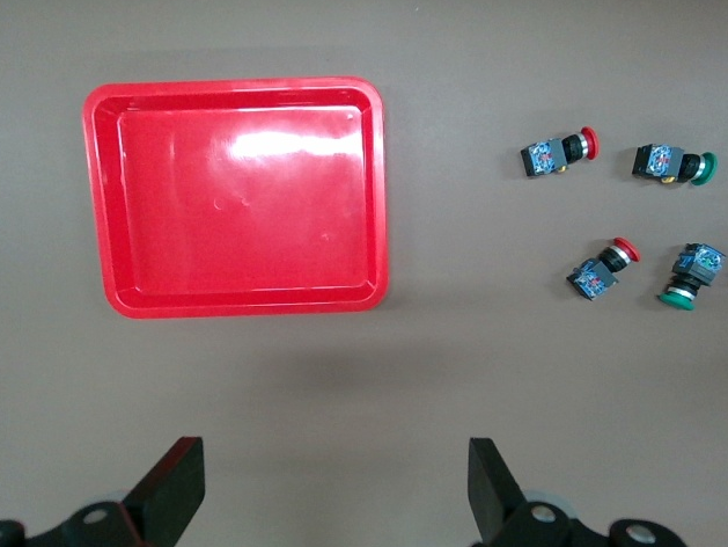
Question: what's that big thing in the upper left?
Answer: an empty red tray

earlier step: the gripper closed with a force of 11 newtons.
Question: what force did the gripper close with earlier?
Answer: 11 newtons

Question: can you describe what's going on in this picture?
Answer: a shiny red tray sits empty on a plain grey surface, with four small push-button switches scattered off to the right, two with red caps and two with green. the dark fingers of a gripper poke in from the bottom edge.

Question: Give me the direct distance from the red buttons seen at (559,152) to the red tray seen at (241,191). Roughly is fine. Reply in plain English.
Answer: ~15 inches

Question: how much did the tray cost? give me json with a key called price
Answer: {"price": "can't tell from the photo"}

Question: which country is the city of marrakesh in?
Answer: marrakesh is in morocco.

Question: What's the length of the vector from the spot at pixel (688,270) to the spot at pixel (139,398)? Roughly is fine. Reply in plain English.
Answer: About 27 inches apart.

